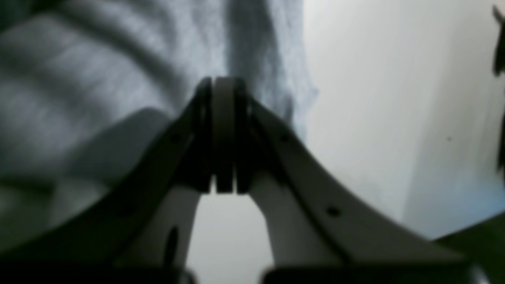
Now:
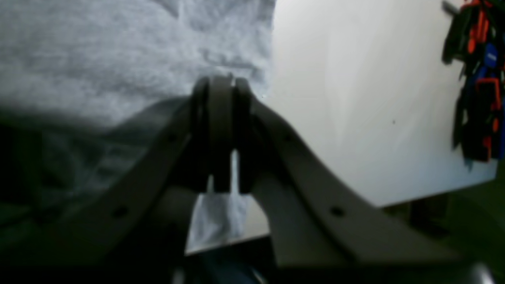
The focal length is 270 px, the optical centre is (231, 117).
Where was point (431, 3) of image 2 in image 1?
[484, 7]
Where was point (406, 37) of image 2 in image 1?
[461, 41]
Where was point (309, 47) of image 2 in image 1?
[373, 44]
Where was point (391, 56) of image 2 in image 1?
[448, 63]
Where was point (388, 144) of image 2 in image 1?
[440, 164]
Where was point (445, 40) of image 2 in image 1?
[496, 49]
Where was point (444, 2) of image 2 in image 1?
[494, 8]
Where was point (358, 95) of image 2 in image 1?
[417, 105]
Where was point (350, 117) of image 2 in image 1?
[407, 130]
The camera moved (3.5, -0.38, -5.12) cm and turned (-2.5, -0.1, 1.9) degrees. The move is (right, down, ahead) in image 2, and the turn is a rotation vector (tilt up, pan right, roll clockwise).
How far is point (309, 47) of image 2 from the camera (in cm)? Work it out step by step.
Same point in image 1: (373, 44)
Lens distortion: small
With the camera's turn undone = (373, 44) rotated by (2.5, 0.1, -1.9) degrees = (373, 26)
Disparity in x = 373 − 309 = 64 px
Pixels from centre = 373 − 231 = 142 px
Depth = (focal length × move right − pixels from centre × move ahead) / disparity = (270 × 3.5 − 142 × (-5.12)) / 64 = (945 − (-727.04)) / 64 = 1672.04 / 64 = 26.1 cm
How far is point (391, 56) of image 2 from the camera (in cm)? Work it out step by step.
Same point in image 1: (448, 63)
Lens distortion: small
With the camera's turn undone = (448, 63) rotated by (2.5, 0.1, -1.9) degrees = (449, 43)
Disparity in x = 449 − 391 = 58 px
Pixels from centre = 449 − 231 = 218 px
Depth = (focal length × move right − pixels from centre × move ahead) / disparity = (270 × 3.5 − 218 × (-5.12)) / 58 = (945 − (-1116.16)) / 58 = 2061.16 / 58 = 35.5 cm
